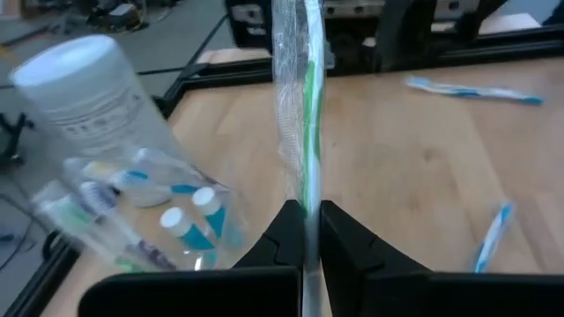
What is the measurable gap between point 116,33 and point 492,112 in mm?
4489

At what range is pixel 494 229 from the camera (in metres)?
0.291

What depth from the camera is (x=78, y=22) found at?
13.031 ft

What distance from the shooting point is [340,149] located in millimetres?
423

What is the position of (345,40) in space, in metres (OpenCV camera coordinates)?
(0.114, -0.225, 0.531)

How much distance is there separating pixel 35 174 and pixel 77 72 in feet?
7.624

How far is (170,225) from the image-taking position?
26.8 cm

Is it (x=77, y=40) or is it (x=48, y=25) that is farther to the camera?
(x=48, y=25)

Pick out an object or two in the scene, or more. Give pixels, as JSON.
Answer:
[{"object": "wrapped toothbrush", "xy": [303, 114]}]

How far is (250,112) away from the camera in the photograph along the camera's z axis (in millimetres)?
531

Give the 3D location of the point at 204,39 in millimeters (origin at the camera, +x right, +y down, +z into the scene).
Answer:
(-842, -1298, 3015)

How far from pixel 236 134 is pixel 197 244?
23.8 cm

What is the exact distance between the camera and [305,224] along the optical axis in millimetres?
90

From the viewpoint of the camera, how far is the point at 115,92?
0.308m

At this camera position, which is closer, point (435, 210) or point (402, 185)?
point (435, 210)

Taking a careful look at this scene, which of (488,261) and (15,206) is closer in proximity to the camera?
(488,261)

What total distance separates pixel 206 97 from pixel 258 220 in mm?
339

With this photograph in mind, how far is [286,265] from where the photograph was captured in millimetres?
61
